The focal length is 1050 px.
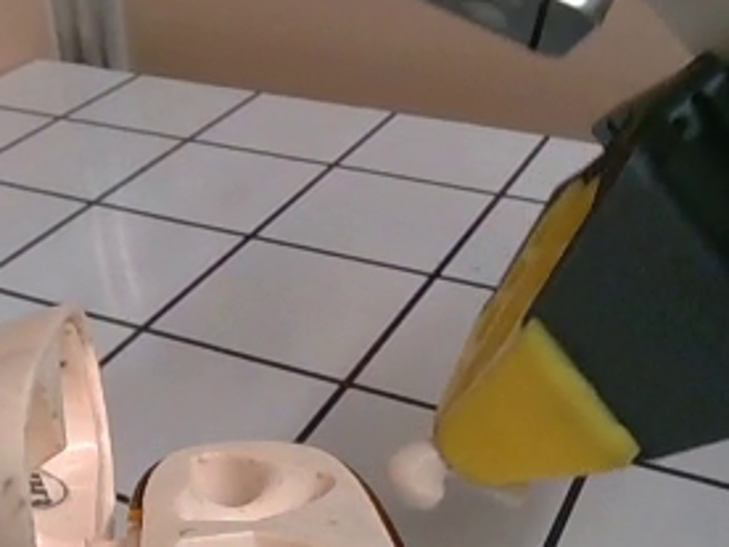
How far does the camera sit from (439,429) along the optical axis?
216 mm

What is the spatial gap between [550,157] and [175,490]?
56.2 cm

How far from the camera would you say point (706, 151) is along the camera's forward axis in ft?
0.66

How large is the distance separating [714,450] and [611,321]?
22.2cm

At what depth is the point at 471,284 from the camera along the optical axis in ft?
1.65

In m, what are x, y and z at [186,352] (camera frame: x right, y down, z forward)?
(-0.077, 0.034, 0.446)

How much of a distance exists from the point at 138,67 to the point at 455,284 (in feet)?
1.46

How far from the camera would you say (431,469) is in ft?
0.77

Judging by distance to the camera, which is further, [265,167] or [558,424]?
[265,167]

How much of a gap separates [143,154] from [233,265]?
0.16 m

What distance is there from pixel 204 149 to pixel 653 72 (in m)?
0.28

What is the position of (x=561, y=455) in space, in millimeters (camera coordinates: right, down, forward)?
(37, 35, 202)

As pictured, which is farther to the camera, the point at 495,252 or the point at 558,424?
the point at 495,252

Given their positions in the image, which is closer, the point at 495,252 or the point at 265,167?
the point at 495,252

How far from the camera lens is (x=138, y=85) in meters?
0.75

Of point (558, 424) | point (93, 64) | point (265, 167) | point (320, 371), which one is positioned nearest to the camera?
point (558, 424)

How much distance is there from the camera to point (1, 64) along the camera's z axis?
2.541 feet

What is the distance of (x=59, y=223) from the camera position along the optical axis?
1.828 feet

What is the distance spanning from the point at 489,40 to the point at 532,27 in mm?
508

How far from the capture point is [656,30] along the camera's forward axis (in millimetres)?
677

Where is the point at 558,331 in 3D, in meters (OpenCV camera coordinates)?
(0.035, 0.011, 0.196)

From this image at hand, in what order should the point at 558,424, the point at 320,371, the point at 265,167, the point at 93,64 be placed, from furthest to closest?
the point at 93,64
the point at 265,167
the point at 320,371
the point at 558,424

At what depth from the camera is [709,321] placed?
19.6 cm
